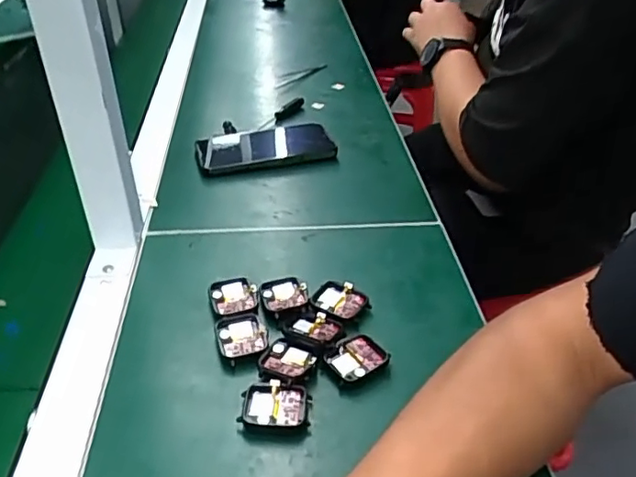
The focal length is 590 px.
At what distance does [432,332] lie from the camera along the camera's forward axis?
1.587 ft

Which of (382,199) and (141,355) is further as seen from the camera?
(382,199)

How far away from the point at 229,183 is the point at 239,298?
21.9 centimetres

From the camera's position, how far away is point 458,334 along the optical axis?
483 millimetres

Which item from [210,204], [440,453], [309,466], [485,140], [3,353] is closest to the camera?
[440,453]

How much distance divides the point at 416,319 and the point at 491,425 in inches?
6.44

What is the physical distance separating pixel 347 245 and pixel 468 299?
0.13m

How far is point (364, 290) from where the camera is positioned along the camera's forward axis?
51.2 cm

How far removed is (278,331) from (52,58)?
27.0cm

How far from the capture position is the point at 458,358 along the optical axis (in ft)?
1.27

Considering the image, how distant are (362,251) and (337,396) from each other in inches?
6.98

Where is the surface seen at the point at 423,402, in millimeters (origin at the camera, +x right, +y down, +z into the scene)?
(66, 102, 366)

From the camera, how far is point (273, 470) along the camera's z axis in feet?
1.23

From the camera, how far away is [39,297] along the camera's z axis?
499mm

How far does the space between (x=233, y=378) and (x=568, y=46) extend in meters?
0.48

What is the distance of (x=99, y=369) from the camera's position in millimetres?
500

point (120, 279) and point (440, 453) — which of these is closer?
point (440, 453)

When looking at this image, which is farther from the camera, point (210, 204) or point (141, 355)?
point (210, 204)

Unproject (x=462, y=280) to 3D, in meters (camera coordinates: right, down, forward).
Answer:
(0.130, 0.038, 0.531)

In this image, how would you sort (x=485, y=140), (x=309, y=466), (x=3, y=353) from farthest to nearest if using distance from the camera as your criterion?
(x=485, y=140) > (x=3, y=353) > (x=309, y=466)

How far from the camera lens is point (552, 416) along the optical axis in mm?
362

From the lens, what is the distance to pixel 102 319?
0.51m

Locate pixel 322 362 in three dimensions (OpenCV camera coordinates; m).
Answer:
(0.003, 0.094, 0.443)
